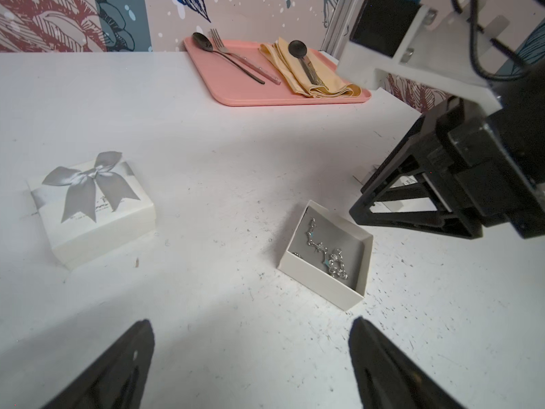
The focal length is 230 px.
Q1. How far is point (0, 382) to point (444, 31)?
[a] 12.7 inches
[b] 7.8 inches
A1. a

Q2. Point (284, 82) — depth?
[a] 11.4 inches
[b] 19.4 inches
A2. b

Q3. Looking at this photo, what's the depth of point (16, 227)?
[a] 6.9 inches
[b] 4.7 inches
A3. a

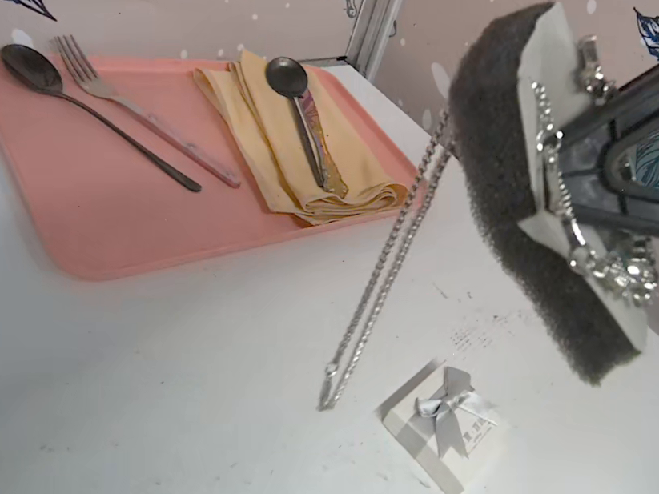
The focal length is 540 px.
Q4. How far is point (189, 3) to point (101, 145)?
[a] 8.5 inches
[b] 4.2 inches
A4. a

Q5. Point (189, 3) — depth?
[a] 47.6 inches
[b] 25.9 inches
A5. b

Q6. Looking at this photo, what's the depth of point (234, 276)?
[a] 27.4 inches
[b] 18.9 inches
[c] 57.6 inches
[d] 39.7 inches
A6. b

